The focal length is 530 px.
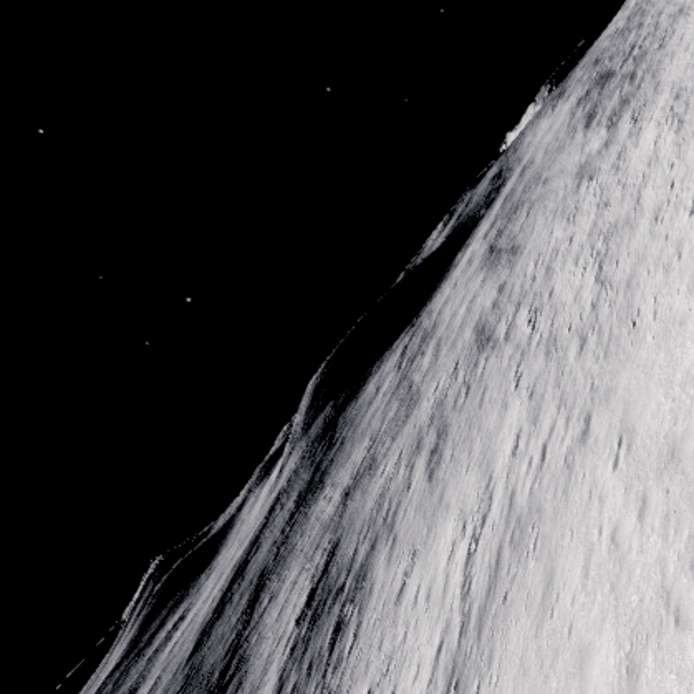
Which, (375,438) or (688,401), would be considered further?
(375,438)

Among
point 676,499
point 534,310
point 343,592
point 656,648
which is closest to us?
point 656,648

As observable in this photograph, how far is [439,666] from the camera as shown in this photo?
729 inches

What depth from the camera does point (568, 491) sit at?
13456 mm

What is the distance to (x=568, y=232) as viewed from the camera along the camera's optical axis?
997 inches

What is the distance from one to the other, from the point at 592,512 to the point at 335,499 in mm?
42960

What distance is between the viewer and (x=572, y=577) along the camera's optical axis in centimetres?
1163

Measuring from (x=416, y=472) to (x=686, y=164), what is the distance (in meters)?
23.6

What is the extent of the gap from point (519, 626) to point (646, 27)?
43432mm

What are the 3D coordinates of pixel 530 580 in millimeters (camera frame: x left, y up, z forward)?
(-4842, -5926, 13863)

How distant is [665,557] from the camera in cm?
834

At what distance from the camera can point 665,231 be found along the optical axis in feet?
44.6

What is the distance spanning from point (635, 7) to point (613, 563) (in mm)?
68278

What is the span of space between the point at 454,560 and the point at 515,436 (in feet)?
17.9

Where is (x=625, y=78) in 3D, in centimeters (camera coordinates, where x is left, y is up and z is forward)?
(-1897, 1823, 3210)

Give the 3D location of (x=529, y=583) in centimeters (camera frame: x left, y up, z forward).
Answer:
(-481, -602, 1389)

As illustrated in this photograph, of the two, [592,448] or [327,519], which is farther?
[327,519]

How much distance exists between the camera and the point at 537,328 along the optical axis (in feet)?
75.5

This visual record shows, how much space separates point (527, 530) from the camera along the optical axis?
15.4 meters

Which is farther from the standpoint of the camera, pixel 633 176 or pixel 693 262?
pixel 633 176

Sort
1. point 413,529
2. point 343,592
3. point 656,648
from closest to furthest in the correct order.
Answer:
1. point 656,648
2. point 413,529
3. point 343,592

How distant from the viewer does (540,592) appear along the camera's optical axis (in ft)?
42.7

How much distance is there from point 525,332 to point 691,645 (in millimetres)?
18687
